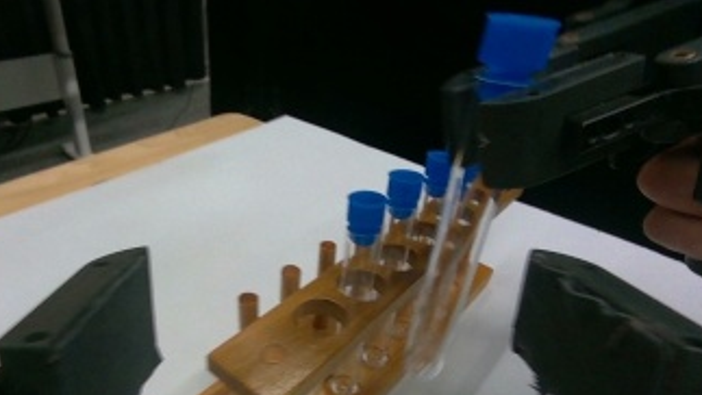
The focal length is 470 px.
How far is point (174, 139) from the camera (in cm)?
58.2
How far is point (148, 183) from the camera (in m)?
0.449
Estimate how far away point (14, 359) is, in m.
0.069
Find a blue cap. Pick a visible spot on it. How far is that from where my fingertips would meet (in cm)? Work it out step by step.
Where the fingertips would meet: pixel (331, 290), depth ≈ 11.4 cm
Blue cap: pixel (366, 200), depth ≈ 19.6 cm
Forward = object depth - fingertip depth = 19.6 - 11.4 = 8.2 cm
Right of the fingertips ≈ 2.1 cm
Down from the fingertips ≈ -3.2 cm
Total distance = √(forward² + right² + down²) = √(8.2² + 2.1² + (-3.2)²) = 9.0 cm
